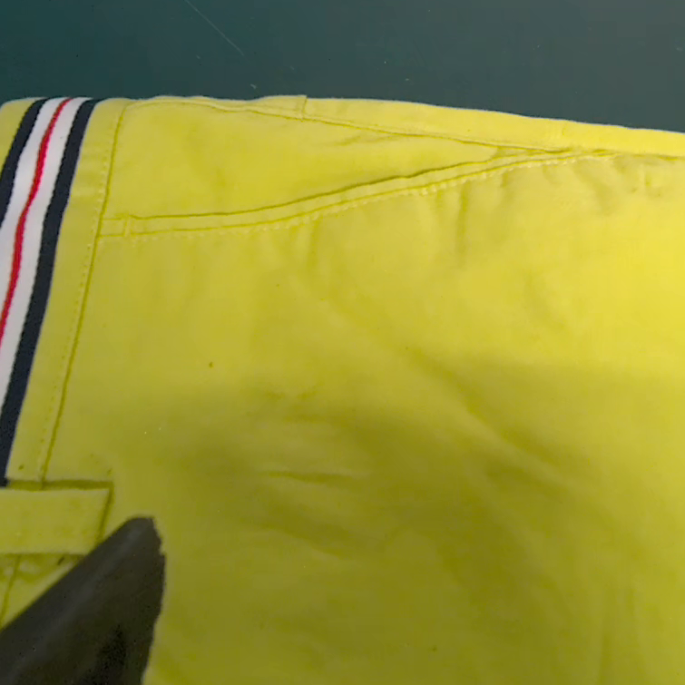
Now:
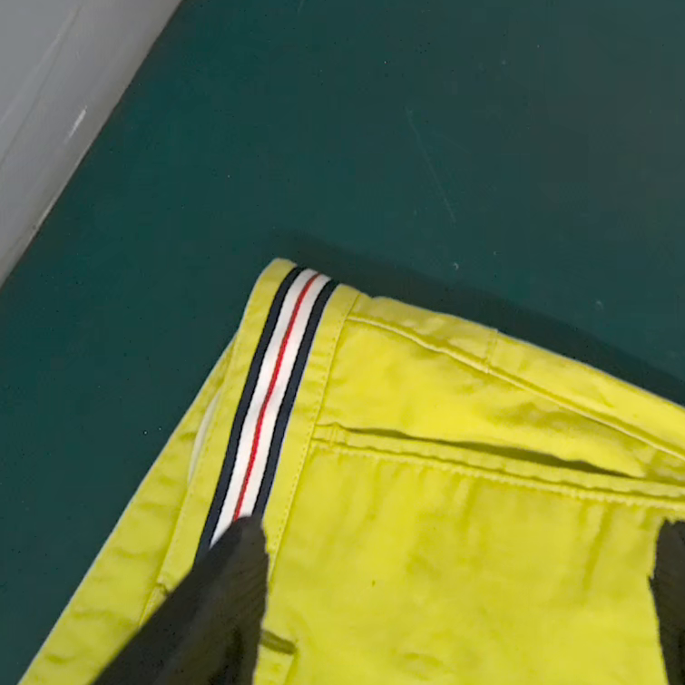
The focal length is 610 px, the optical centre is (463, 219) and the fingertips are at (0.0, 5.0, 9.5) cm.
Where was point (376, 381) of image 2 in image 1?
[173, 155]
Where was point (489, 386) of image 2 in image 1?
[307, 130]
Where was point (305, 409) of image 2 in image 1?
[84, 203]
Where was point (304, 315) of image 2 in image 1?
[67, 118]
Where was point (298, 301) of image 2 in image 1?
[57, 111]
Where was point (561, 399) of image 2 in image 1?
[387, 128]
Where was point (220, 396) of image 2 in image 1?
out of view
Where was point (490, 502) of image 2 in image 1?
[336, 228]
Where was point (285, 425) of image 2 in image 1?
[58, 227]
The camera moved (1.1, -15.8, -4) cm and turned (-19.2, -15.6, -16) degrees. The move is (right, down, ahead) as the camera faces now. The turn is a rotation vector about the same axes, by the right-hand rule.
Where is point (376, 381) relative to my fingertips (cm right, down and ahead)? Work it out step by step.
Same point in image 1: (173, 155)
Lens distortion: small
With the camera's turn undone = (173, 155) rotated by (19.2, 15.6, 16) degrees = (394, -111)
Shift in y = -111 - 381 = -492 px
Pixels from centre = -111 - 219 = -330 px
Depth = (focal length × move down - pixels from centre × move ahead) / shift = (610 × (-15.8) - (-330) × (-4)) / (-492) = (-9638 - 1320) / (-492) = -10958 / (-492) = 22.3 cm
Right of the camera ≈ -3.2 cm
Down from the camera ≈ 5.6 cm
From the fingertips = (right, down, depth) - fingertips = (-3.2, 5.6, 22.3) - (0.0, 5.0, 9.5) = (-3.2, 0.6, 12.8) cm
Is that point where the fingertips would close? no
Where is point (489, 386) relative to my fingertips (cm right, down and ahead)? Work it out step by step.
Same point in image 1: (307, 130)
Lens distortion: small
With the camera's turn undone = (307, 130) rotated by (19.2, 15.6, 16) degrees = (531, -113)
Shift in y = -113 - 386 = -499 px
Pixels from centre = -113 - 219 = -332 px
Depth = (focal length × move down - pixels from centre × move ahead) / shift = (610 × (-15.8) - (-332) × (-4)) / (-499) = (-9638 - 1328) / (-499) = -10966 / (-499) = 22.0 cm
Right of the camera ≈ 0.9 cm
Down from the camera ≈ 5.7 cm
From the fingertips = (right, down, depth) - fingertips = (0.9, 5.7, 22.0) - (0.0, 5.0, 9.5) = (0.9, 0.7, 12.5) cm
Is that point where the fingertips would close? no
